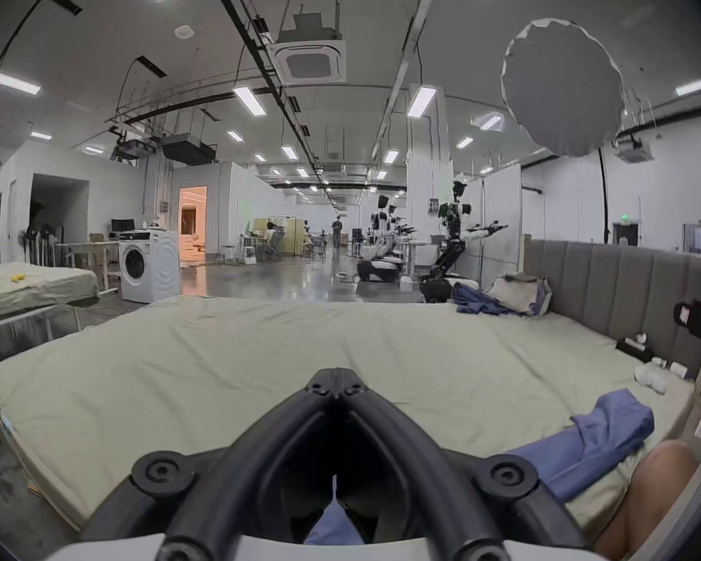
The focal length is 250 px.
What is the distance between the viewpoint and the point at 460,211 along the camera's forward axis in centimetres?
261.2

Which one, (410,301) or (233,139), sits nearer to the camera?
(410,301)

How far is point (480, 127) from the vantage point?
627.2 centimetres

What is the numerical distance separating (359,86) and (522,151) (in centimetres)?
598.2

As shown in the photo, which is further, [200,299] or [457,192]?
[457,192]

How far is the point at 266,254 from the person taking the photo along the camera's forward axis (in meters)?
6.929

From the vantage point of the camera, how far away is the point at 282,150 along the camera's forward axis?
7198mm

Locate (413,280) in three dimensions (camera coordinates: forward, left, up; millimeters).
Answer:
(4021, -1024, -14)

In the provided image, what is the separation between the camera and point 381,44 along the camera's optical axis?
3.820 metres

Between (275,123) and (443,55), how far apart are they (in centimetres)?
506.1

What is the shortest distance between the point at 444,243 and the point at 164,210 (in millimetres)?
7599

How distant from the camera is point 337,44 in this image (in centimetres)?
221.1

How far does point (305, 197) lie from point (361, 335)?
723.7 cm

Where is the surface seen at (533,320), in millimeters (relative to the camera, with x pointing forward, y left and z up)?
(896, -789, -183)

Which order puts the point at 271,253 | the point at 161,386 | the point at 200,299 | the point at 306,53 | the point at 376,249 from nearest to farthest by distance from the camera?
the point at 161,386
the point at 200,299
the point at 306,53
the point at 376,249
the point at 271,253

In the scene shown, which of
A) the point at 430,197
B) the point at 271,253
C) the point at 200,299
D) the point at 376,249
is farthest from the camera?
the point at 271,253

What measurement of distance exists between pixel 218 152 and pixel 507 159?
32.462 feet

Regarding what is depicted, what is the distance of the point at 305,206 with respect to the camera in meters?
7.393

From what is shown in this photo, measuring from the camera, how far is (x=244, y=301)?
3.787 ft

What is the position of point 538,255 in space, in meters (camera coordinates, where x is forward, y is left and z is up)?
(1.078, -0.989, 0.113)

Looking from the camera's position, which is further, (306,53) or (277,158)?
(277,158)

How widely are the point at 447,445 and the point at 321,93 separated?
782.3 cm

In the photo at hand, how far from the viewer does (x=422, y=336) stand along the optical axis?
81.4cm
